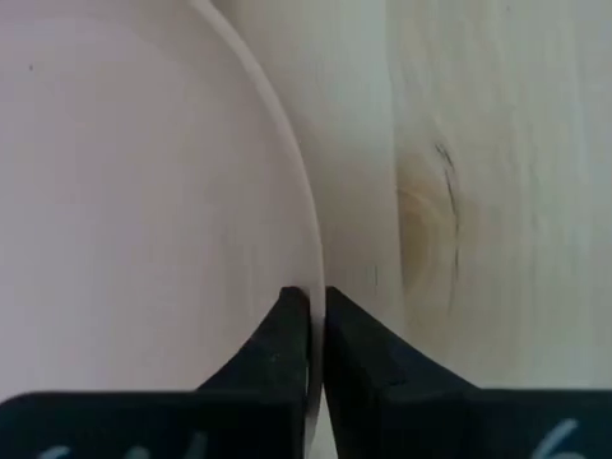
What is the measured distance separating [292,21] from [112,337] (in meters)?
0.109

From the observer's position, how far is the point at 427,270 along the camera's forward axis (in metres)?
0.108

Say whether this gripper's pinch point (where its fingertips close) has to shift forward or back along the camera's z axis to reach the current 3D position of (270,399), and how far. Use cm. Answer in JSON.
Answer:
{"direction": "back", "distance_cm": 7.5}

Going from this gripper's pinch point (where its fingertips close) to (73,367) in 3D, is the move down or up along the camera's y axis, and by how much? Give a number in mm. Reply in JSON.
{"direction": "down", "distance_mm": 27}

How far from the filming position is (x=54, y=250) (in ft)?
0.423

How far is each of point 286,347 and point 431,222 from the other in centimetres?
5.5

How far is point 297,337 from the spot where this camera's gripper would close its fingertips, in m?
0.034

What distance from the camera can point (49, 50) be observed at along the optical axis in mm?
118

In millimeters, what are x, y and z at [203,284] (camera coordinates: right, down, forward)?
(-30, 16, 121)

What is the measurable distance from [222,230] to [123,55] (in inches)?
2.28

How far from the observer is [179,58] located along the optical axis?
11.3 cm

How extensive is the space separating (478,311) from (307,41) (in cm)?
8.2

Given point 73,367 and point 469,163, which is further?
point 73,367

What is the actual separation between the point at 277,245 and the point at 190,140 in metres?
0.039

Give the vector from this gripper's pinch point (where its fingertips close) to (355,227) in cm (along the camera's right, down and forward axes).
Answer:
(1.1, -2.0, 0.0)

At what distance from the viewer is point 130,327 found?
4.99 inches

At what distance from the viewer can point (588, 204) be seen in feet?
0.334

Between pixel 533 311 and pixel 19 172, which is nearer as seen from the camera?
pixel 533 311

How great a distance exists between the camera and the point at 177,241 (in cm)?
12.1

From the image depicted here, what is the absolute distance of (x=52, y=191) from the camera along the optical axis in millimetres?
126

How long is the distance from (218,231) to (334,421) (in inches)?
2.31

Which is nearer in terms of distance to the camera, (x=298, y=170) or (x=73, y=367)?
(x=298, y=170)

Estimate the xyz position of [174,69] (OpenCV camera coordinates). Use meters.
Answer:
(-0.037, -0.045, 0.113)

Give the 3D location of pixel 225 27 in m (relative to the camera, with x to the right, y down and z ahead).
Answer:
(-0.022, -0.054, 0.109)

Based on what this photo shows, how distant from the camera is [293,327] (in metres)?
0.080
